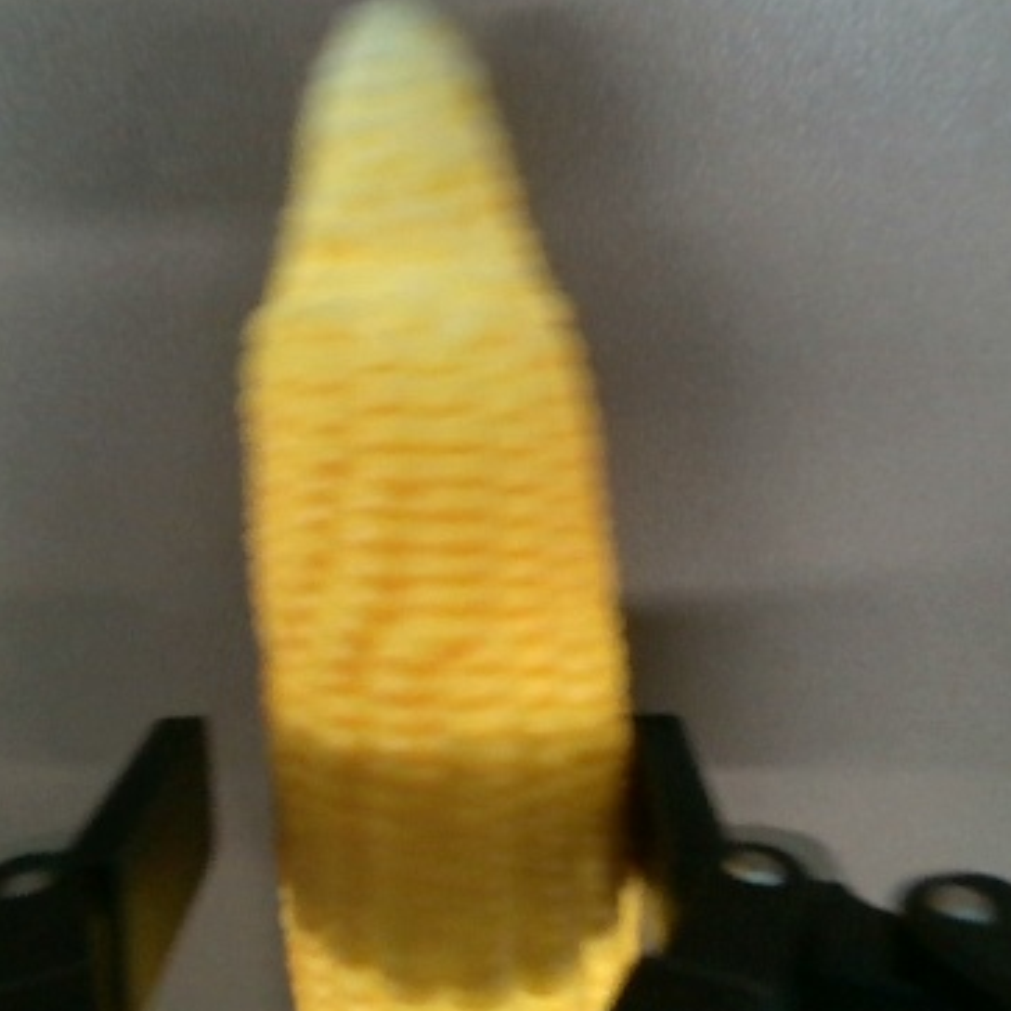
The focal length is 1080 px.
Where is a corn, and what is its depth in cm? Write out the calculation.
Pixel: (433, 555)
Opposite edges: (249, 535), (604, 502)
Apparent size = sqrt((604 - 249)**2 + (535 - 502)**2) = 357 px
True size ~ 4.3 cm
Distance from the camera = focal length * true size / apparent size = 1080 * 4.3 / 357 = 13.0 cm
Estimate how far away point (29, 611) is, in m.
0.161
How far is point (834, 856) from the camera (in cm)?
17.0
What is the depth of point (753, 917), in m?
0.104
